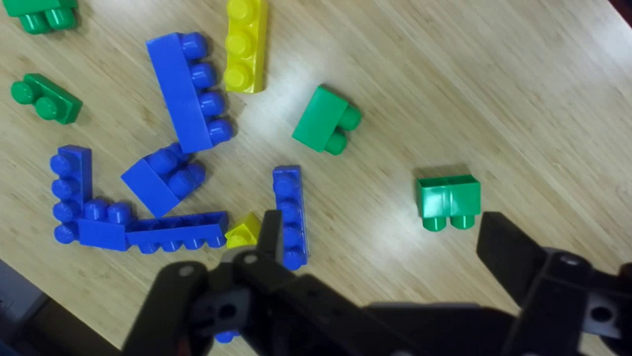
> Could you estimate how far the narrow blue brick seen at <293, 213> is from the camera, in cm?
Approx. 43.3 cm.
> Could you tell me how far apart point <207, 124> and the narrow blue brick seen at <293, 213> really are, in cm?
Approx. 14.3 cm.
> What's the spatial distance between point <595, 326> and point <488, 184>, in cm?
Approx. 33.7 cm.
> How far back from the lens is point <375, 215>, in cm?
Approx. 46.0 cm.
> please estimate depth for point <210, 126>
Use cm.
Approx. 42.1 cm.
